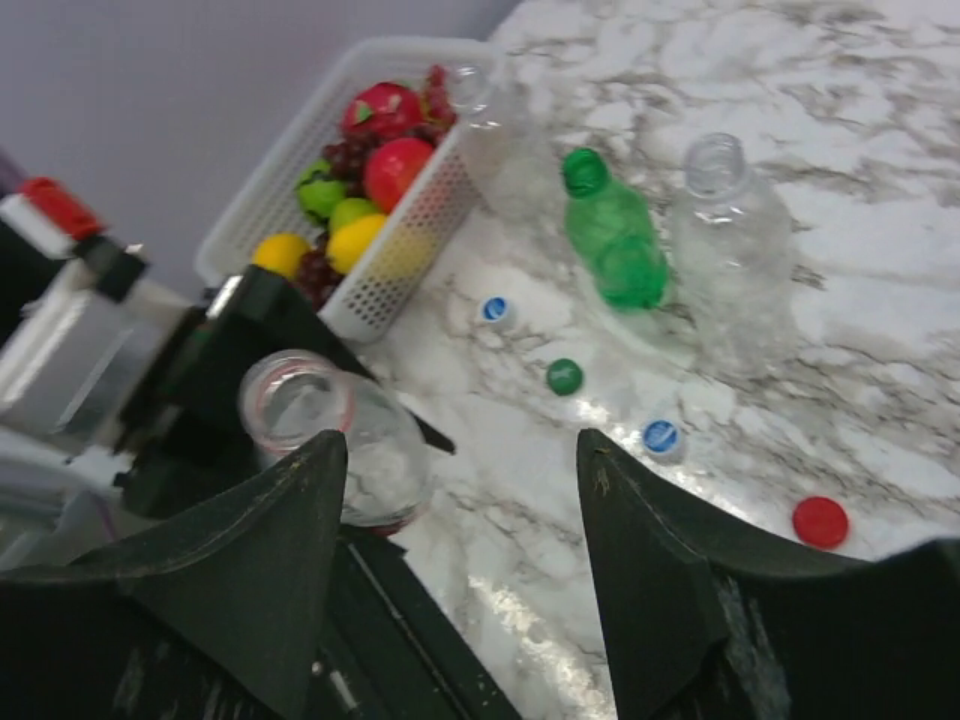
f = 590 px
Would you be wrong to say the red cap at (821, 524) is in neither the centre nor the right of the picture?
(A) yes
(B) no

(A)

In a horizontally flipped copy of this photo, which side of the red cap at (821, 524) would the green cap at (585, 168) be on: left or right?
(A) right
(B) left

(A)

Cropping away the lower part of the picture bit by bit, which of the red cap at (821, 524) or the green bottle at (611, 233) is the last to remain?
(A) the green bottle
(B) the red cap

(A)

